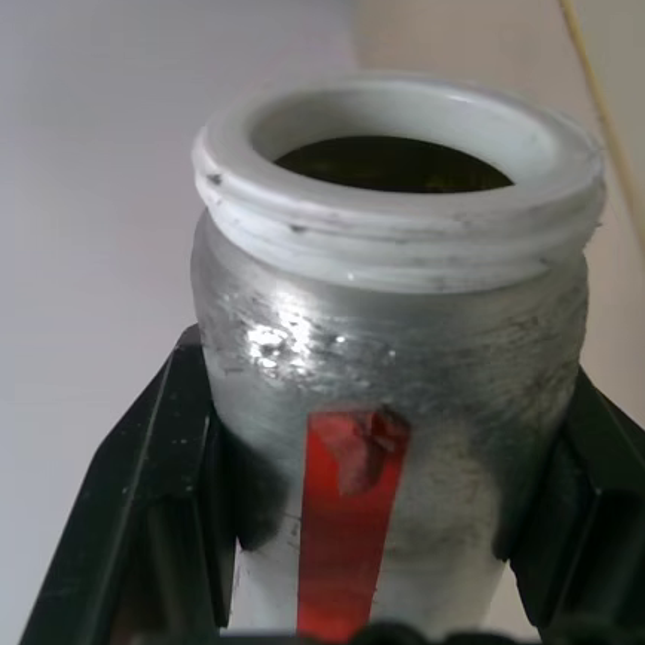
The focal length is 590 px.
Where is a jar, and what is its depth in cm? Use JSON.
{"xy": [394, 333], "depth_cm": 5.4}
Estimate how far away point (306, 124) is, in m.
0.07
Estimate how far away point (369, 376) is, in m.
0.06
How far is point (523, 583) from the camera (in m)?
0.07
